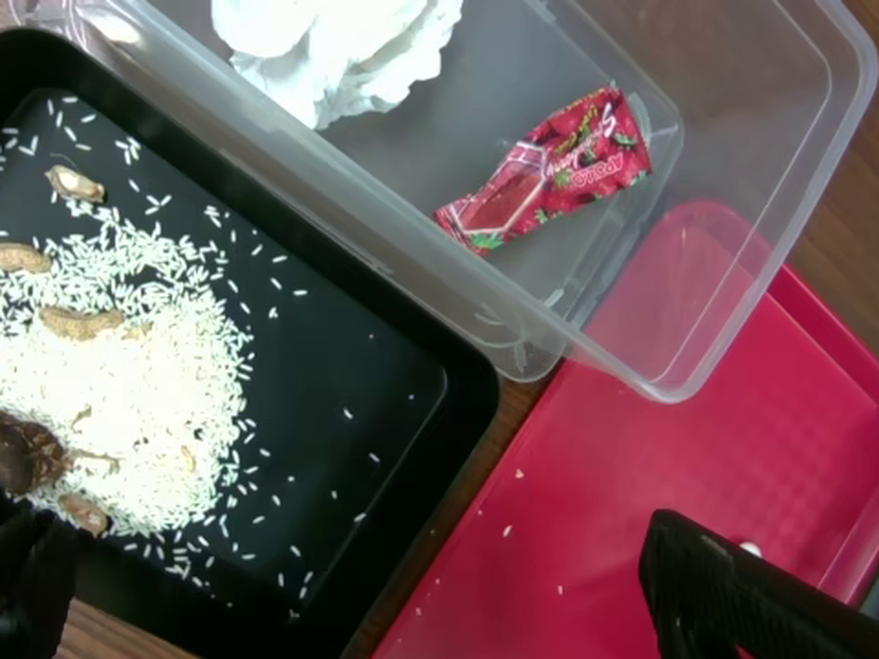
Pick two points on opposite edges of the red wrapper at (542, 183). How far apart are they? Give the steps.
Physical span: about 4.3 cm
Opposite edges: (521, 141), (558, 215)
Span in the image = sqrt((558 - 521)^2 + (215 - 141)^2) = 83 px
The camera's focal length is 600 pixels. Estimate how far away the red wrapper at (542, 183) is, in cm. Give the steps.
Distance = focal length * physical span / span in the image = 600 * 4.3 / 83 = 31.1 cm
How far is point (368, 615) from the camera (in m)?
0.283
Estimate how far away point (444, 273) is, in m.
0.289
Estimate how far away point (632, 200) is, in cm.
34.0
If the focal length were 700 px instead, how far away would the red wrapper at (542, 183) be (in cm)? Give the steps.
Distance = focal length * physical span / span in the image = 700 * 4.3 / 83 = 36.3 cm
